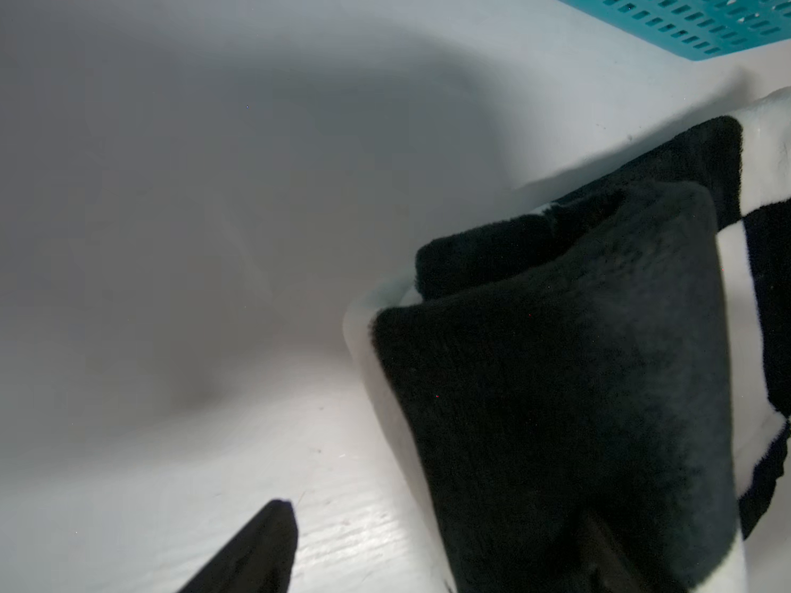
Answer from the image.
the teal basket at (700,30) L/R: Right
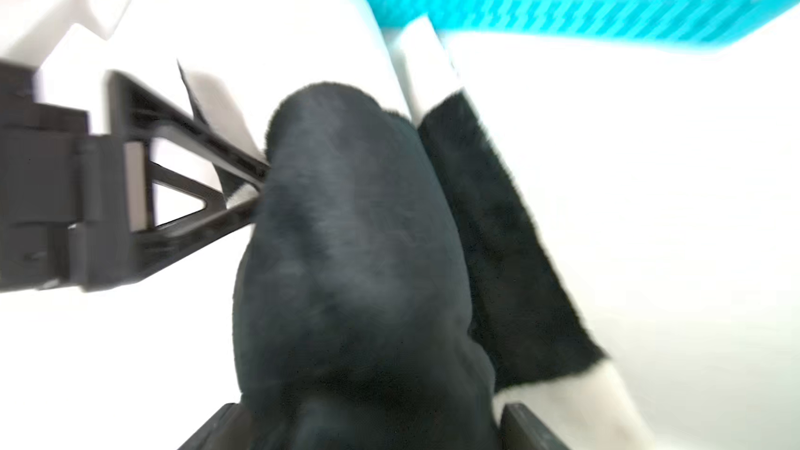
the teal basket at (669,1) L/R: Right
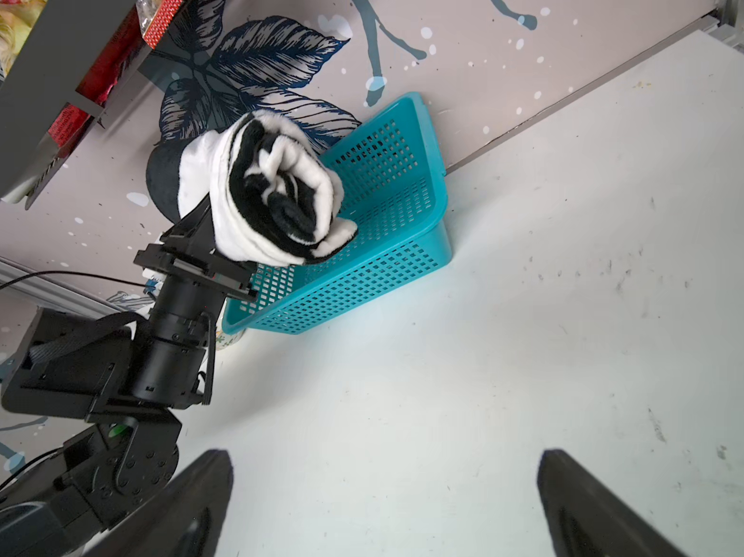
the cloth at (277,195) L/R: Left
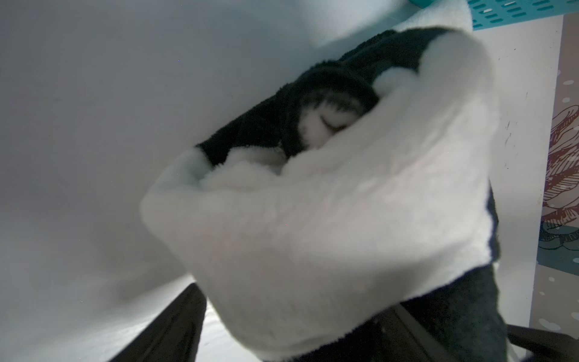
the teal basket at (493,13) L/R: Right
